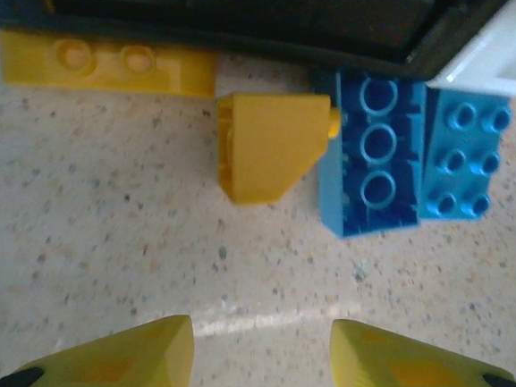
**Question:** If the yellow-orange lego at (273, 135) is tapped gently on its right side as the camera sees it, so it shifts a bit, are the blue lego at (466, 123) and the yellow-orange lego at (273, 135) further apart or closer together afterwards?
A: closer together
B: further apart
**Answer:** B

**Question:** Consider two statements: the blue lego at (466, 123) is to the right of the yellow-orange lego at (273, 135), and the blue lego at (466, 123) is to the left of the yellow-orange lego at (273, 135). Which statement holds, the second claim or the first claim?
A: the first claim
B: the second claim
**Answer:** A

